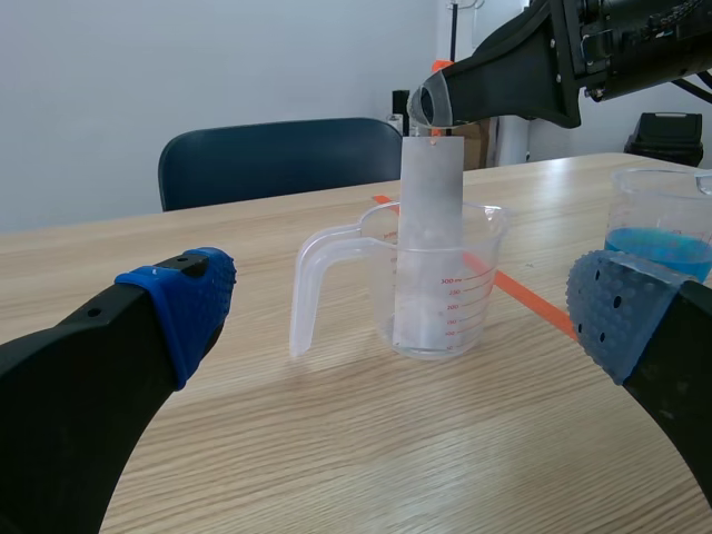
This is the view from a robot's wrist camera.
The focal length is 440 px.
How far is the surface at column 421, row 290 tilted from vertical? 8°
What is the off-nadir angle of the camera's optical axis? 64°
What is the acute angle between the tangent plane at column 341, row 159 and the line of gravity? 30°
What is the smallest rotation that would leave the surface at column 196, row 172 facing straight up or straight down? 61°
